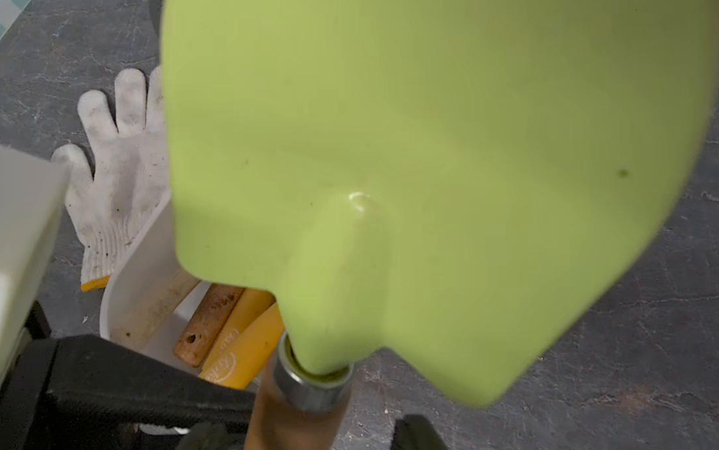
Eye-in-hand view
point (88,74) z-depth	17.0 in
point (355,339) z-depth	3.8 in
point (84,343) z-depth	5.1 in
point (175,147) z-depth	2.9 in
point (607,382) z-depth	11.9 in
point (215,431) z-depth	3.7 in
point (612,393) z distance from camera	11.8 in
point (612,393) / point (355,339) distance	10.5 in
